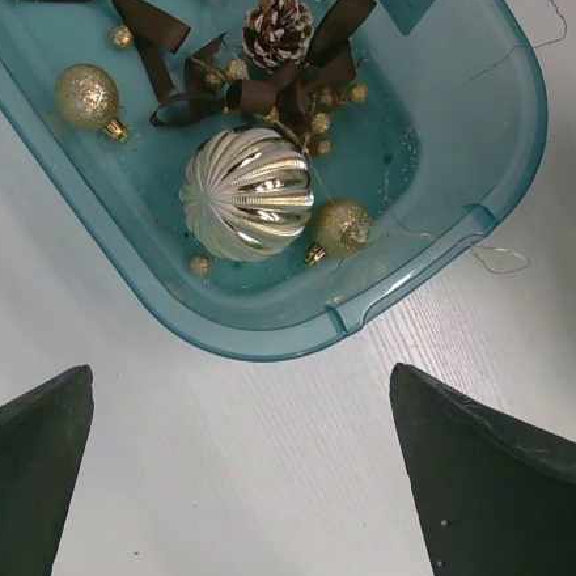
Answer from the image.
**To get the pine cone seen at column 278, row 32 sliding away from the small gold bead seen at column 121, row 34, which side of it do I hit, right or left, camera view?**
left

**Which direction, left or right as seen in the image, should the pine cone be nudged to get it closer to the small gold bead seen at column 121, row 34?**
left

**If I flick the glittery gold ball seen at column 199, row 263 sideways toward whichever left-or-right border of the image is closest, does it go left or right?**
left

